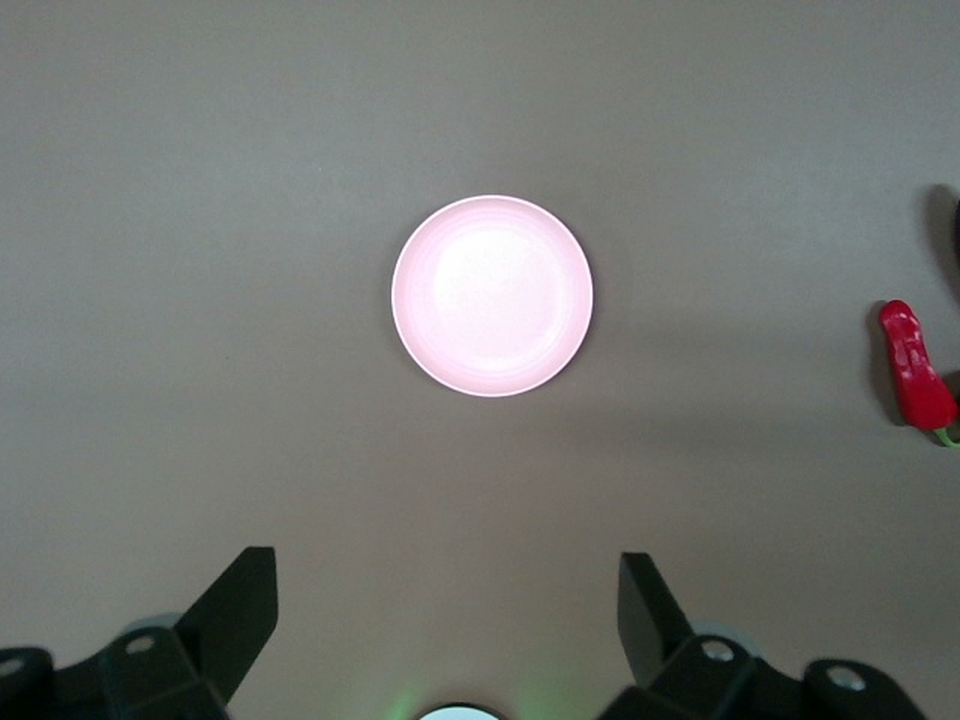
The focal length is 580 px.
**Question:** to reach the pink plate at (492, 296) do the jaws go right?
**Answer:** yes

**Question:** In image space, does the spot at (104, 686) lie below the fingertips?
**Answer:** yes

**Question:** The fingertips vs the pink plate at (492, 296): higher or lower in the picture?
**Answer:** lower

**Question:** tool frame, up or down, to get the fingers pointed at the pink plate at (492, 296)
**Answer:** up

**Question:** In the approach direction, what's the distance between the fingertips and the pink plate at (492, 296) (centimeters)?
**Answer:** 43.2cm

